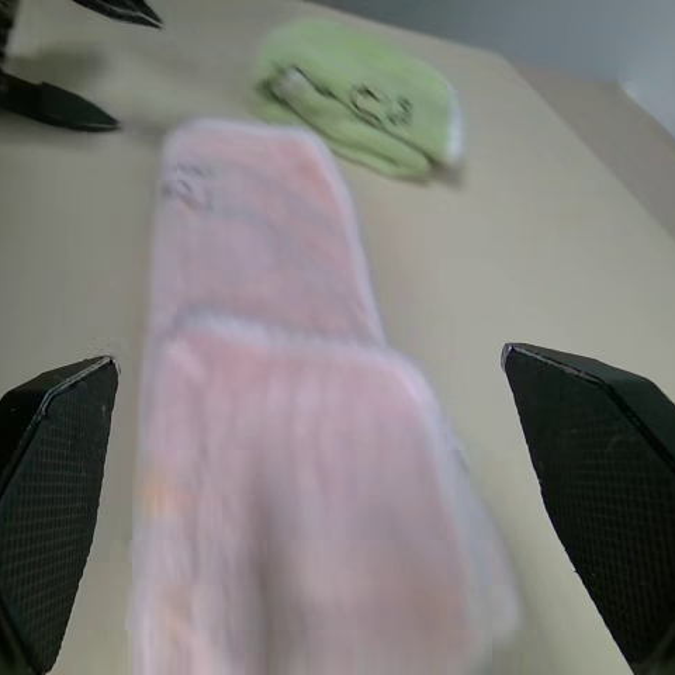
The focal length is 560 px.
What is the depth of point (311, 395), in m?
0.242
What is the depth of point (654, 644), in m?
0.064
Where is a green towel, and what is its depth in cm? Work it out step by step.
Pixel: (381, 106)
Edges: (260, 51), (461, 144)
Span in pixels = √((461 - 260)² + (144 - 51)²) = 221 px
Real span ≈ 16.8 cm
Depth = focal length · real span / span in pixels = 560 · 16.8 / 221 = 42.6 cm
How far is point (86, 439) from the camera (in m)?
0.084
